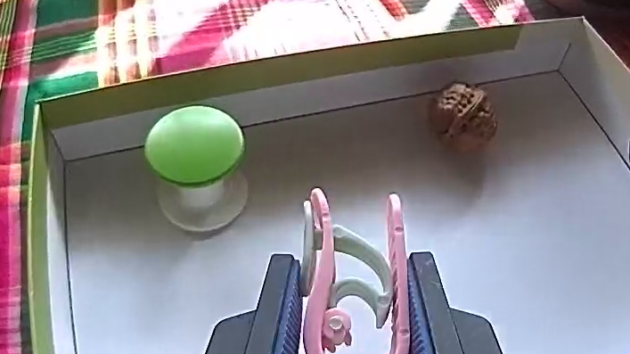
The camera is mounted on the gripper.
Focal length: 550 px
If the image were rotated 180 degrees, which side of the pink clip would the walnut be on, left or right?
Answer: left
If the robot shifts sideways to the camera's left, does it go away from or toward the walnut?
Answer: away from
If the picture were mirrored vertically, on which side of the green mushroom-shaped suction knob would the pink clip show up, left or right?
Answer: right
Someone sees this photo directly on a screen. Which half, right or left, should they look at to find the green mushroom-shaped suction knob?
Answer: left
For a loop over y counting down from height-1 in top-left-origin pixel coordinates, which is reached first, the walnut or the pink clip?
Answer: the pink clip
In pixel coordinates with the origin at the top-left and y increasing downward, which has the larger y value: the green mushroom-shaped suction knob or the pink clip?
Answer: the pink clip
